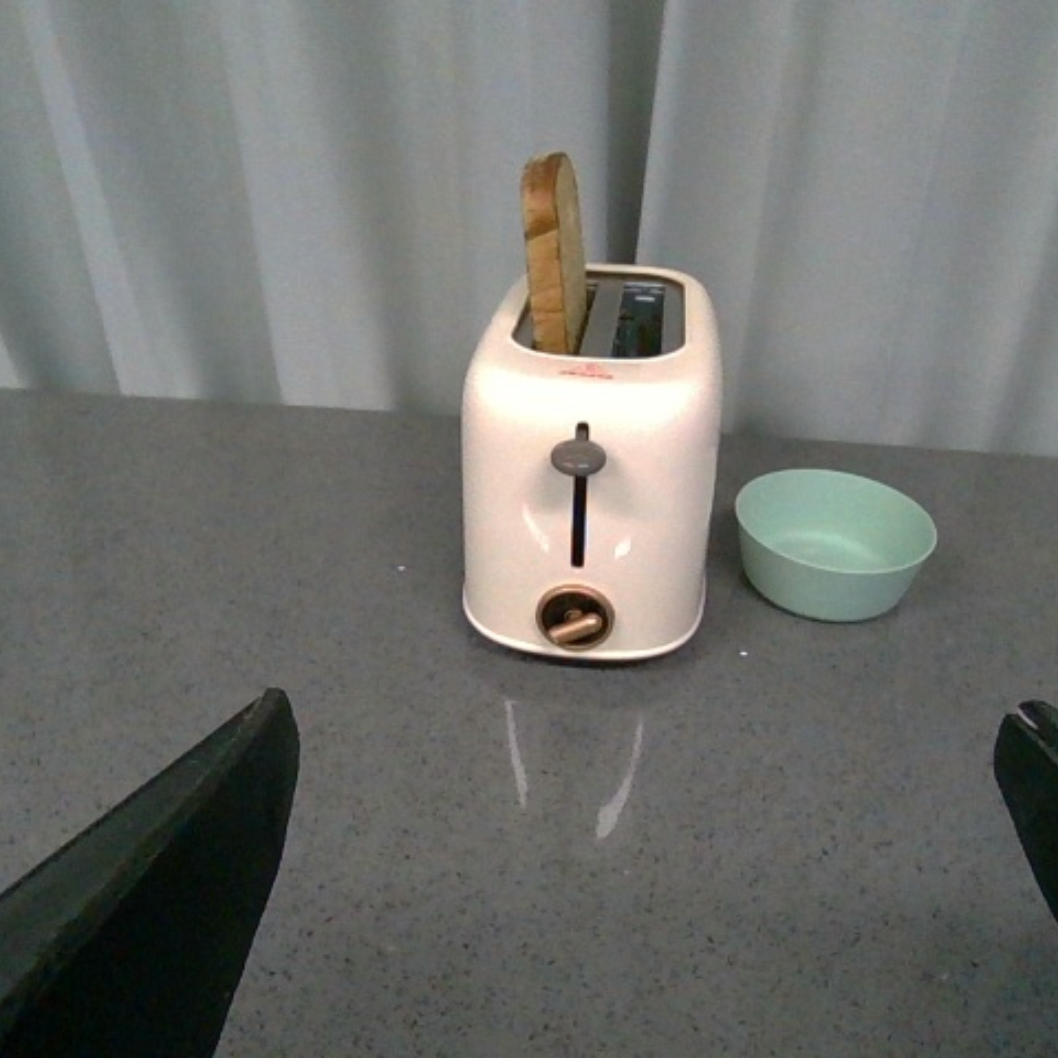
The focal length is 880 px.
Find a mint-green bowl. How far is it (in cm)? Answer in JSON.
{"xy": [834, 545], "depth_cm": 58.4}
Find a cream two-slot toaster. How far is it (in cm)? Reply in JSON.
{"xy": [589, 446], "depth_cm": 38.7}
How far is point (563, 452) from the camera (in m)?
0.385
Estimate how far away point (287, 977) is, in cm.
32.6
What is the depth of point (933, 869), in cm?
37.4
